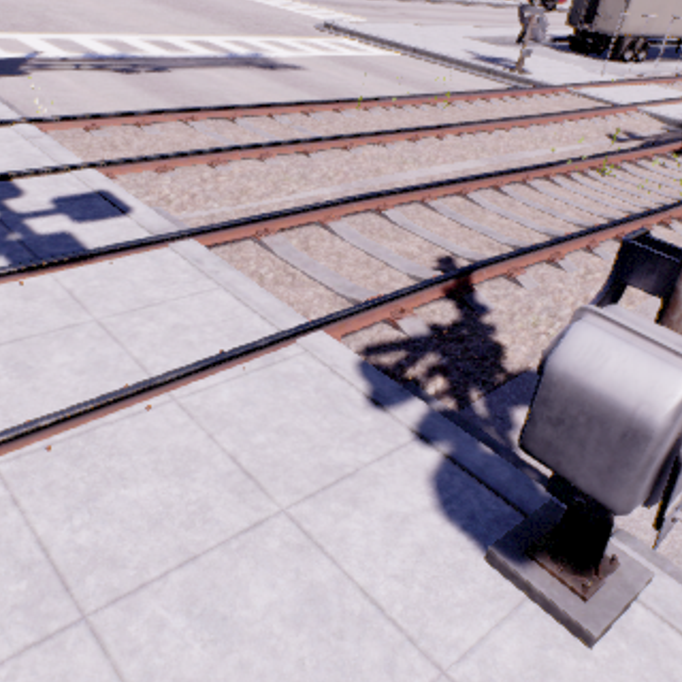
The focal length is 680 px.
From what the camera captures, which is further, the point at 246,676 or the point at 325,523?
the point at 325,523

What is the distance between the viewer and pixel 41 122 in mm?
9758

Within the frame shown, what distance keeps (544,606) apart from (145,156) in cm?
741

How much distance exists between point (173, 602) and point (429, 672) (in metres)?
1.31

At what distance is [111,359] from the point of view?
204 inches

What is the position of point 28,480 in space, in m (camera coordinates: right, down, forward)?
(-1.86, 0.82, 4.05)

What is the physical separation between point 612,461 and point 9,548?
3.04m

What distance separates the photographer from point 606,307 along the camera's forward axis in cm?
328

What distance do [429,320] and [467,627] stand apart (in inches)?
137

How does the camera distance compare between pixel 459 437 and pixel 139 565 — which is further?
pixel 459 437

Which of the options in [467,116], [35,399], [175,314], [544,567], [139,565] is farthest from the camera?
[467,116]

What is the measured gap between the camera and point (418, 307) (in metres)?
6.98

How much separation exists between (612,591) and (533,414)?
4.62 feet

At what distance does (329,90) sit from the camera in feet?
52.5

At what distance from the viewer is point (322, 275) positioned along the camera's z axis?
7.21 meters

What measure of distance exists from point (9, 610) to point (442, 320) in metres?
4.58

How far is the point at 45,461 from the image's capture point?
420cm

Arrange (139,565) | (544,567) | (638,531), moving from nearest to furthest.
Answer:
(139,565) → (544,567) → (638,531)

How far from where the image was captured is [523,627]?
3.80 meters

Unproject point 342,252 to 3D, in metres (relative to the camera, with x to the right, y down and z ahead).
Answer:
(0.00, -1.05, 7.88)

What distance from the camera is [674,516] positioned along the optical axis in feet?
10.7

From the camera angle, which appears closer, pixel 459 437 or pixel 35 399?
pixel 35 399

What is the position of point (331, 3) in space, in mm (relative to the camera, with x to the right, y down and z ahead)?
(-542, -18317, 35431)
